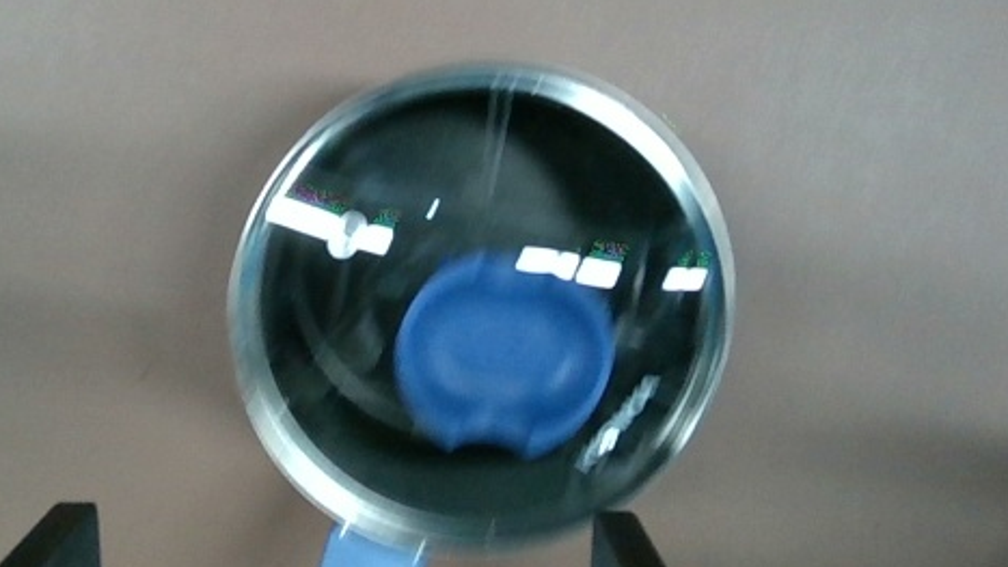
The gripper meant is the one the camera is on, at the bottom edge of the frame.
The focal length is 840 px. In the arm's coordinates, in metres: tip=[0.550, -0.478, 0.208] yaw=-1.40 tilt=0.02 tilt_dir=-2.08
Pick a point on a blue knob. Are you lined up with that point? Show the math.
Blue knob: pixel (504, 361)
Going straight down, the gripper lands at: (366, 353)
Offset right in the image ≈ 0.042 m
Offset up in the image ≈ 0.020 m
Image right, in the arm's axes = (cos(yaw), sin(yaw)) = (cos(-1.40), sin(-1.40)) = (0.170, -0.985)
Image up, in the arm's axes = (-sin(yaw), cos(yaw)) = (0.985, 0.170)
Move = offset right × image right + offset up × image up = 0.042 × (0.170, -0.985) + 0.020 × (0.985, 0.170) = (0.027, -0.038) m
Target = tip + move = (0.550, -0.478) + (0.027, -0.038) = (0.577, -0.516) m
Length of the move = √(0.027² + (-0.038)²) = 0.047 m
Lined up (within 0.02 m)? 0.047 ≥ 0.02, so no
